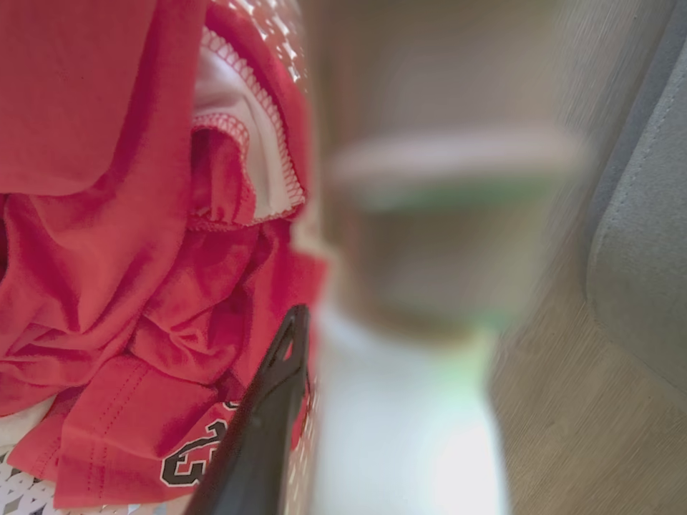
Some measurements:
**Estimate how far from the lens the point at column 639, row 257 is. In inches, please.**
It's 9.3 inches away.

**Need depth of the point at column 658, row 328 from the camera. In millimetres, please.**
The depth is 208 millimetres.

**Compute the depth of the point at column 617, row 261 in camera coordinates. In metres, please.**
Roughly 0.252 metres from the viewpoint.

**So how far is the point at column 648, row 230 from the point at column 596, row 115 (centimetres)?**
About 17.8 centimetres.

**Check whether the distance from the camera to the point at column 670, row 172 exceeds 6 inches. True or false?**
True.

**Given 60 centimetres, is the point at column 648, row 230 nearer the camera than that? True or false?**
True.

